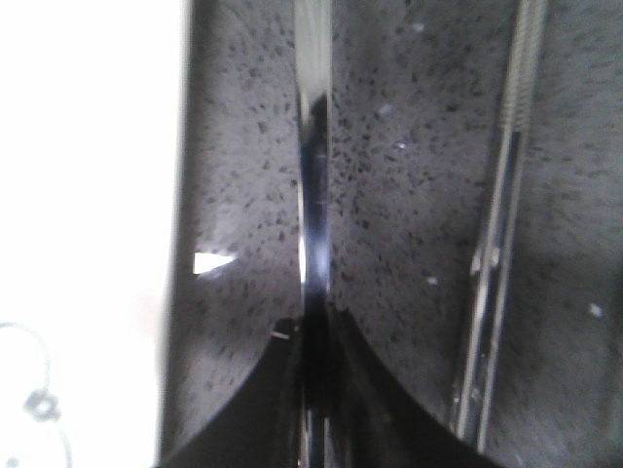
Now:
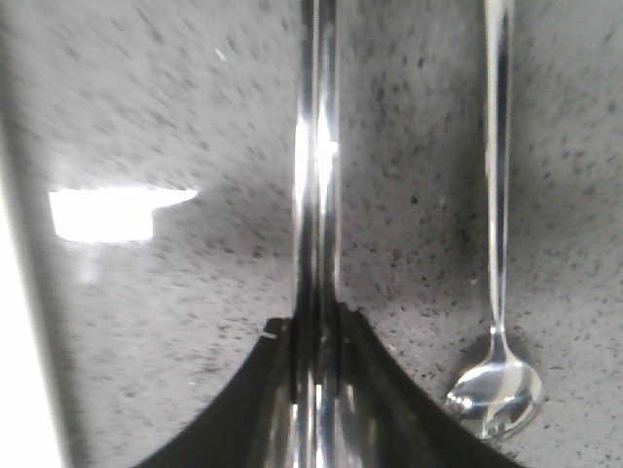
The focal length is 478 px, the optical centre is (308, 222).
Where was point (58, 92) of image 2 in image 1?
[237, 155]
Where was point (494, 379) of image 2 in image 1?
out of view
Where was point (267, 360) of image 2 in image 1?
on the gripper
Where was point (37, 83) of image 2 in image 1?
[218, 144]
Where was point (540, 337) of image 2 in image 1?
out of view
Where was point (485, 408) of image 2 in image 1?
out of view
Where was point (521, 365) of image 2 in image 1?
out of view
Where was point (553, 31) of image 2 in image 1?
out of view
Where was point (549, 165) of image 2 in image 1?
out of view
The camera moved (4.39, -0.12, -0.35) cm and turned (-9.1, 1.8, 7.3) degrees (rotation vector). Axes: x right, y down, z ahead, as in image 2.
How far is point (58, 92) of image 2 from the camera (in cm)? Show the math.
In image 1: (237, 155)
Lens distortion: small
Corrected for the turn = (237, 155) rotated by (9.1, -1.8, -7.3) degrees = (206, 86)
Shift in x = 206 - 58 = 148 px
Pixels from centre = 206 - 308 = -102 px
Depth = (focal length * move right - pixels from centre * move ahead) / shift = (478 * 4.39 - (-102) * (-0.35)) / 148 = (2098.42 - 35.7) / 148 = 2062.72 / 148 = 13.9 cm
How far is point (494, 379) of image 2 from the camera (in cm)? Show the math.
In image 1: out of view, so can't triangulate
Depth ≈ 17.7 cm
